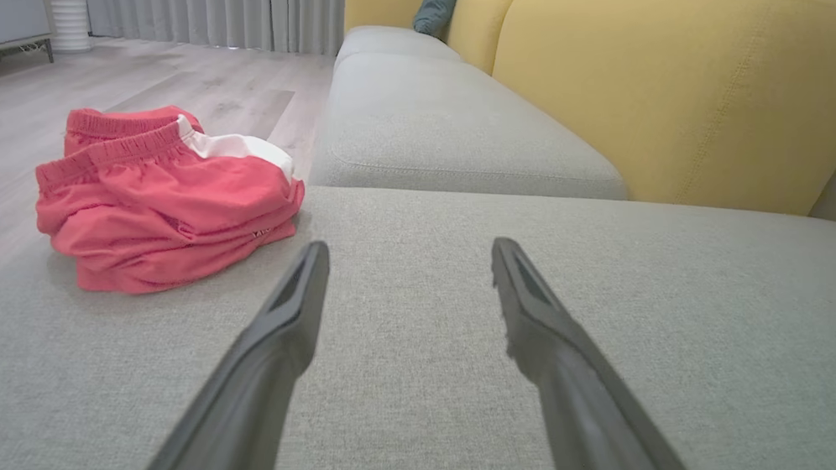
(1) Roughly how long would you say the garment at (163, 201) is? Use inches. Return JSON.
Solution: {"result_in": 7.0}
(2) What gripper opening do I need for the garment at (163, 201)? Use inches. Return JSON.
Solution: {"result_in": 4.6}
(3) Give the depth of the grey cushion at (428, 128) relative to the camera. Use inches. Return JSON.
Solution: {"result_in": 29.5}
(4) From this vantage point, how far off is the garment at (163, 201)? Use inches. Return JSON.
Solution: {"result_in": 11.1}
